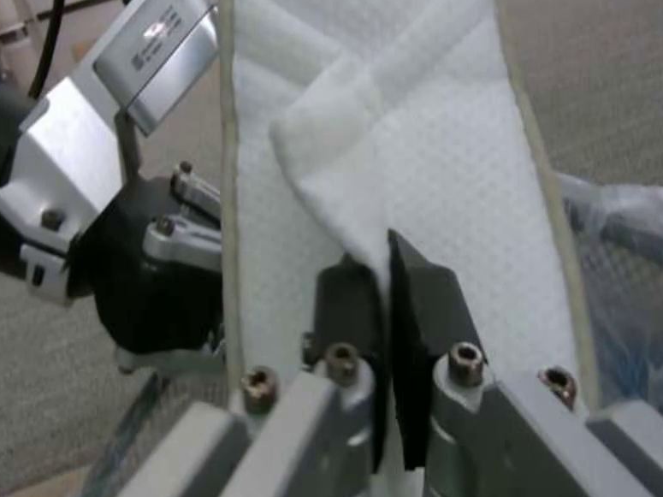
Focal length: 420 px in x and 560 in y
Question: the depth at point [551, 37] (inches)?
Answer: Its depth is about 51.0 inches.

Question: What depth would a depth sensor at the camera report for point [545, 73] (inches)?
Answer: Somewhere near 44.1 inches.

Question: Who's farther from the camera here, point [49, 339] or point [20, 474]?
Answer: That would be point [49, 339].

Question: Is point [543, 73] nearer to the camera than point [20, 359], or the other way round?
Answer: Point [20, 359] is in front.

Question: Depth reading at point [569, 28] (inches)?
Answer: The camera is 51.7 inches from point [569, 28].

